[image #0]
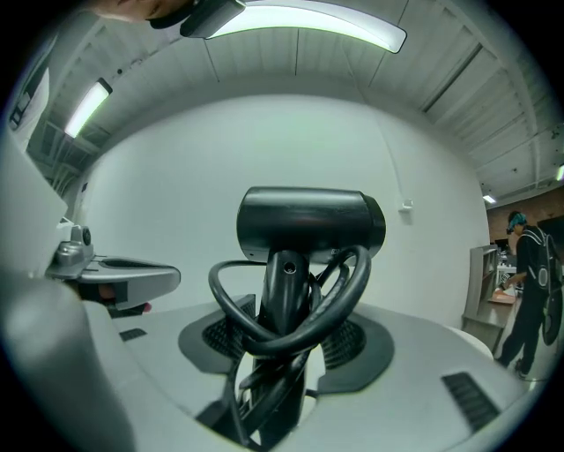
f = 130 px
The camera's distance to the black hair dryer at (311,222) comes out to 4 in.
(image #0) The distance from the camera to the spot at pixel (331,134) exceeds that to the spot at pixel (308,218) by 23 in.
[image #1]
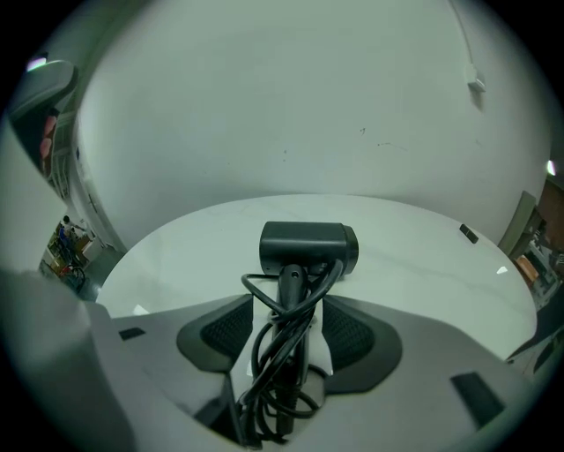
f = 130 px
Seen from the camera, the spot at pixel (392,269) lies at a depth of 8 in.
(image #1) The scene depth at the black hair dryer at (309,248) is 6 in.
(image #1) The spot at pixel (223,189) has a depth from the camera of 20 in.
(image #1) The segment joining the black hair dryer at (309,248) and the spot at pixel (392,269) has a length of 7 in.
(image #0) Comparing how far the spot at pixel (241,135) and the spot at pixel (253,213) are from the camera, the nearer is the spot at pixel (253,213).
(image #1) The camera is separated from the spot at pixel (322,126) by 13 in.
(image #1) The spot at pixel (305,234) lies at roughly 6 in from the camera.
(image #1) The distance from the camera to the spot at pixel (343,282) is 7 in.
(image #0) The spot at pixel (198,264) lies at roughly 22 in from the camera.
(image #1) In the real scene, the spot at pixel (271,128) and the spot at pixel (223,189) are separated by 12 in, point to point.
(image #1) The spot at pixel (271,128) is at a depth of 14 in.
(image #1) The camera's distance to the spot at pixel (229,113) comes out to 14 in.
